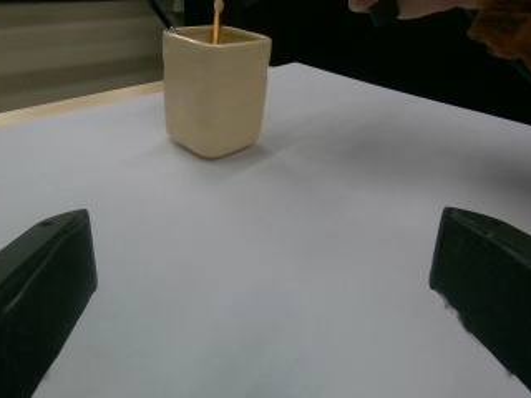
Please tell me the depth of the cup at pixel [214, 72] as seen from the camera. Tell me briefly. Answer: Close to 0.304 meters.
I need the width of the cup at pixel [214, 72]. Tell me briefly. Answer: Around 0.097 meters across.
